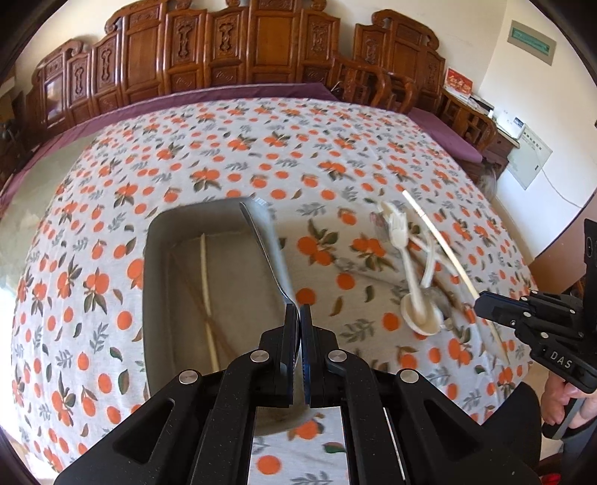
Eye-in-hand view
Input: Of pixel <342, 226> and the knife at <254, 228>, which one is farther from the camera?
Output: Pixel <342, 226>
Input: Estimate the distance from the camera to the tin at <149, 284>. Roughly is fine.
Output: 17 cm
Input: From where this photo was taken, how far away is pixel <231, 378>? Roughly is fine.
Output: 7 cm
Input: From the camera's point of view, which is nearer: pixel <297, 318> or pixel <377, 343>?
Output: Pixel <297, 318>
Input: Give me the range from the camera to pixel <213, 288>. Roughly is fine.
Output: 22 cm
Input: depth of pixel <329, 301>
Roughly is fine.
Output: 23 cm
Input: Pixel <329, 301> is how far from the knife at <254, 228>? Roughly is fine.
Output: 11 cm
